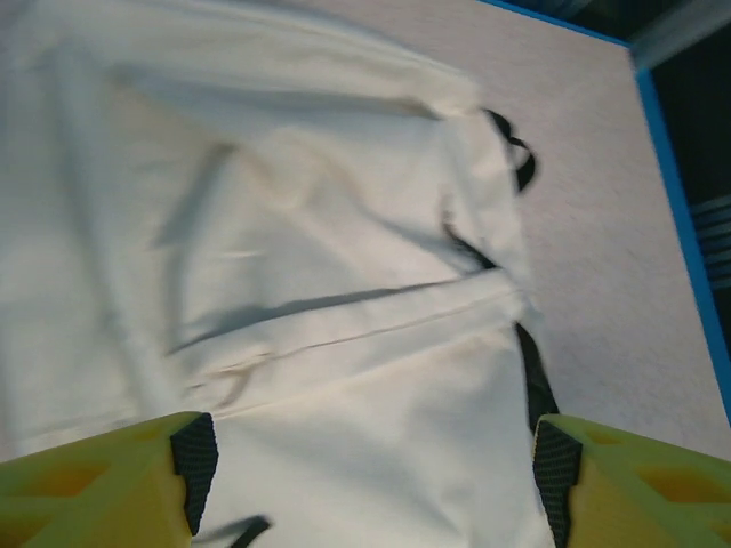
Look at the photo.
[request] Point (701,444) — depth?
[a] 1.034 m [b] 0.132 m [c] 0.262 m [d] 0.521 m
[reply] [d] 0.521 m
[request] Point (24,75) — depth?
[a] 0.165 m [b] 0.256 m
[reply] [b] 0.256 m
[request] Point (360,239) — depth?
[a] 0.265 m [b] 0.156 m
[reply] [a] 0.265 m
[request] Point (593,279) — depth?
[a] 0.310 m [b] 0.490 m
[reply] [b] 0.490 m
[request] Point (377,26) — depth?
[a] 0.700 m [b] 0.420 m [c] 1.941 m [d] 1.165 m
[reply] [b] 0.420 m
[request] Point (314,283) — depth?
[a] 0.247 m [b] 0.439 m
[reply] [a] 0.247 m
